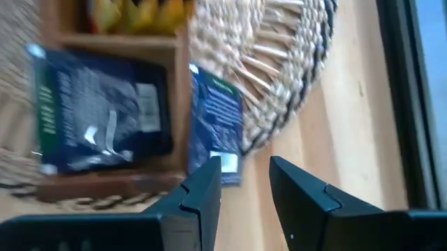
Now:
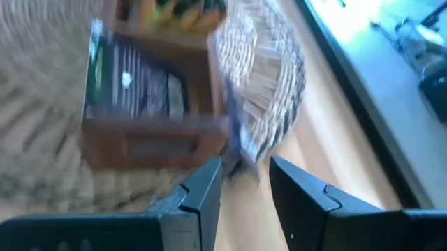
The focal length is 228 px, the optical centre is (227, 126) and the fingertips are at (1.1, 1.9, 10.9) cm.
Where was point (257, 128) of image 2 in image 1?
[252, 116]
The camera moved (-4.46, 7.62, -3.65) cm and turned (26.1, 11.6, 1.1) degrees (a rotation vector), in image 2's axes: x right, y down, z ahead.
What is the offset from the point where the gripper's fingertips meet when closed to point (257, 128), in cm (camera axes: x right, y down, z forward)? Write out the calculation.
Match in image 1: (252, 116)
Lens distortion: small
With the camera's turn undone = (252, 116) rotated by (-26.1, -11.6, -1.1) degrees = (206, 226)
Parallax in y = 226 - 128 = 98 px
Pixels from centre = 226 - 126 = 100 px
Depth = (focal length * move down - pixels from centre * move ahead) / parallax = (228 * 7.62 - 100 * (-3.65)) / 98 = (1737.36 - (-365)) / 98 = 2102.36 / 98 = 21.5 cm
Right of the camera = (x - centre x) * depth / focal length = (257 - 227) * 21.5 / 228 = 2.8 cm
Down from the camera = (y - centre y) * depth / focal length = (128 - 126) * 21.5 / 228 = 0.2 cm
From the fingertips = (right, down, depth) - fingertips = (2.8, 0.2, 21.5) - (1.1, 1.9, 10.9) = (1.7, -1.7, 10.6) cm
Between the fingers? no
